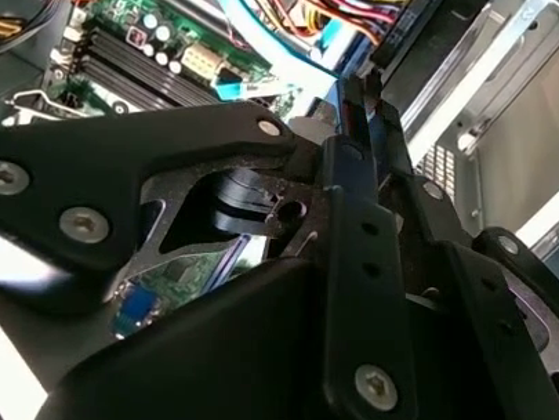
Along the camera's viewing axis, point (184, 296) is 45.0 cm out.
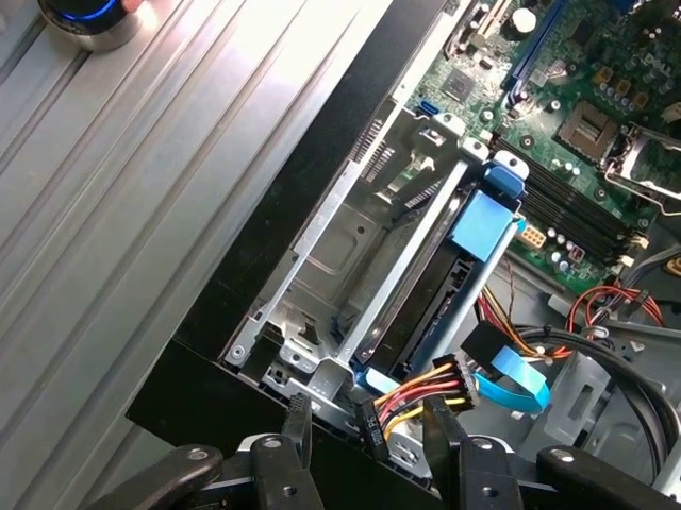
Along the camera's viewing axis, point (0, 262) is 31.9 cm out.
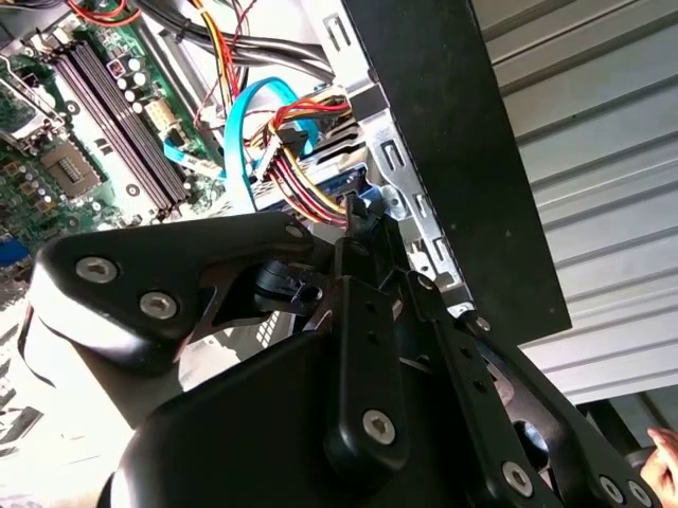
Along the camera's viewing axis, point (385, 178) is 18.0 cm out.
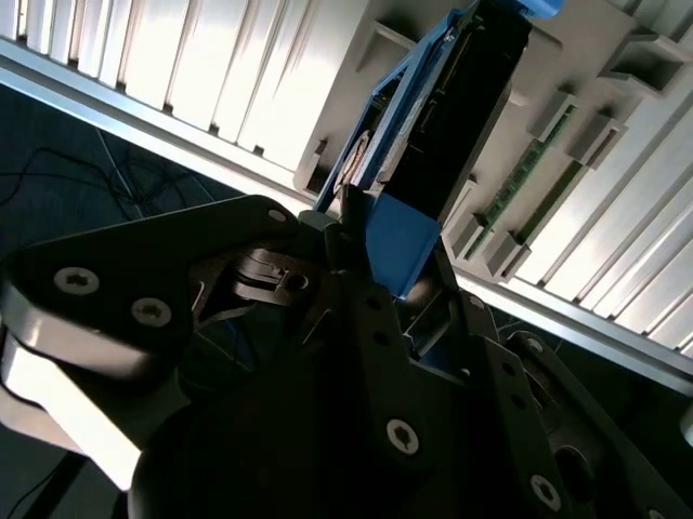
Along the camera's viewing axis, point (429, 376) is 8.8 cm out.
